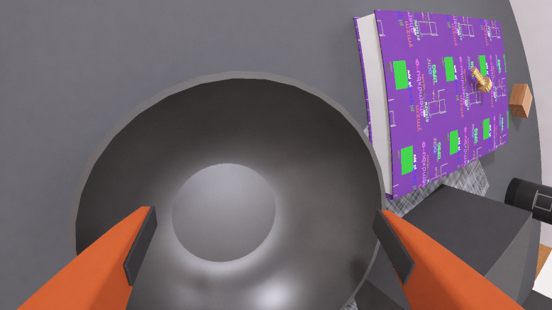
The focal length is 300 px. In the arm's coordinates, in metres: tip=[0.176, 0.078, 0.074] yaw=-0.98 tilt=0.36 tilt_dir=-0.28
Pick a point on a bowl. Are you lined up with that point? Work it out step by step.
Bowl: pixel (238, 195)
Where the gripper would land: (229, 178)
Error right in the picture ~ 0.006 m
Error up in the picture ~ -0.010 m
Picture right, in the arm's axes = (cos(yaw), sin(yaw)) = (cos(-0.98), sin(-0.98)) = (0.557, -0.830)
Picture up, in the arm's axes = (-sin(yaw), cos(yaw)) = (0.830, 0.557)
Move = error right * picture right + error up * picture up = 0.006 * (0.557, -0.830) + (-0.010) * (0.830, 0.557) = (-0.005, -0.011) m
New position = tip + move = (0.176, 0.078) + (-0.005, -0.011) = (0.171, 0.067) m
Length of the move = sqrt((-0.005)**2 + (-0.011)**2) = 0.012 m
Lined up (within 0.02 m)? 0.012 < 0.02, so yes
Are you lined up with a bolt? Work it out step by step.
Bolt: pixel (481, 81)
Where the gripper would land: (229, 178)
Error right in the picture ~ 0.203 m
Error up in the picture ~ 0.075 m
Picture right, in the arm's axes = (cos(yaw), sin(yaw)) = (cos(-0.98), sin(-0.98)) = (0.557, -0.830)
Picture up, in the arm's axes = (-sin(yaw), cos(yaw)) = (0.830, 0.557)
Move = error right * picture right + error up * picture up = 0.203 * (0.557, -0.830) + 0.075 * (0.830, 0.557) = (0.175, -0.127) m
New position = tip + move = (0.176, 0.078) + (0.175, -0.127) = (0.351, -0.049) m
Length of the move = sqrt(0.175**2 + (-0.127)**2) = 0.216 m
Lined up (within 0.02 m)? 0.216 >= 0.02, so no
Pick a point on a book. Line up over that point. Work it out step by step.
Book: pixel (431, 93)
Where the gripper would land: (229, 178)
Error right in the picture ~ 0.141 m
Error up in the picture ~ 0.057 m
Picture right, in the arm's axes = (cos(yaw), sin(yaw)) = (cos(-0.98), sin(-0.98)) = (0.557, -0.830)
Picture up, in the arm's axes = (-sin(yaw), cos(yaw)) = (0.830, 0.557)
Move = error right * picture right + error up * picture up = 0.141 * (0.557, -0.830) + 0.057 * (0.830, 0.557) = (0.126, -0.085) m
New position = tip + move = (0.176, 0.078) + (0.126, -0.085) = (0.302, -0.007) m
Length of the move = sqrt(0.126**2 + (-0.085)**2) = 0.152 m
Lined up to begin with (within 0.02 m)? 0.152 >= 0.02, so no
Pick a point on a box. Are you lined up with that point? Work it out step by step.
Box: pixel (465, 235)
Where the gripper would land: (229, 178)
Error right in the picture ~ 0.158 m
Error up in the picture ~ -0.040 m
Picture right, in the arm's axes = (cos(yaw), sin(yaw)) = (cos(-0.98), sin(-0.98)) = (0.557, -0.830)
Picture up, in the arm's axes = (-sin(yaw), cos(yaw)) = (0.830, 0.557)
Move = error right * picture right + error up * picture up = 0.158 * (0.557, -0.830) + (-0.040) * (0.830, 0.557) = (0.055, -0.153) m
New position = tip + move = (0.176, 0.078) + (0.055, -0.153) = (0.231, -0.075) m
Length of the move = sqrt(0.055**2 + (-0.153)**2) = 0.163 m
Lined up (within 0.02 m)? 0.163 >= 0.02, so no
